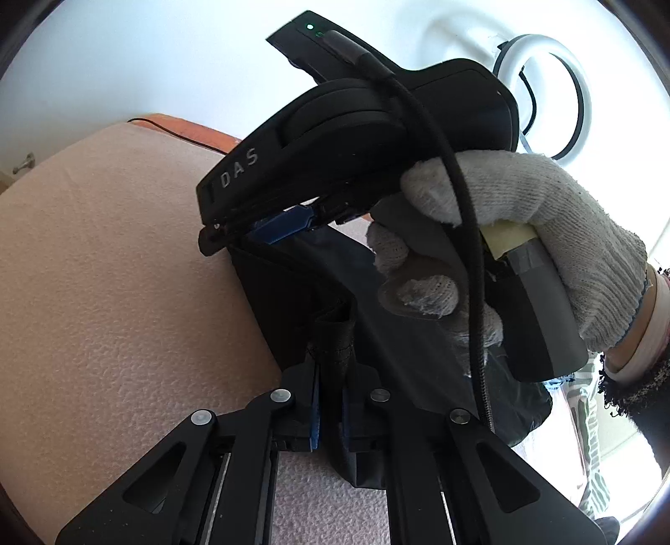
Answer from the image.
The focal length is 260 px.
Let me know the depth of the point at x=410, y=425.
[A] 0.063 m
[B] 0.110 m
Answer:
[A]
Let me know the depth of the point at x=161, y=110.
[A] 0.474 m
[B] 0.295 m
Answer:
[B]
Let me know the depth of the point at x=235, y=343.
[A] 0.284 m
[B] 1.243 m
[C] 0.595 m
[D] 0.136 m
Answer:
[D]
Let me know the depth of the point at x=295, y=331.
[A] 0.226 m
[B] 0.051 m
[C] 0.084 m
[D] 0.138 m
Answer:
[D]
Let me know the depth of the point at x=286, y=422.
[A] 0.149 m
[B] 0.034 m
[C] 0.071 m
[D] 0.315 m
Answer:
[C]
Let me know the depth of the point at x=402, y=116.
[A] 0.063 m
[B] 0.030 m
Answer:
[A]
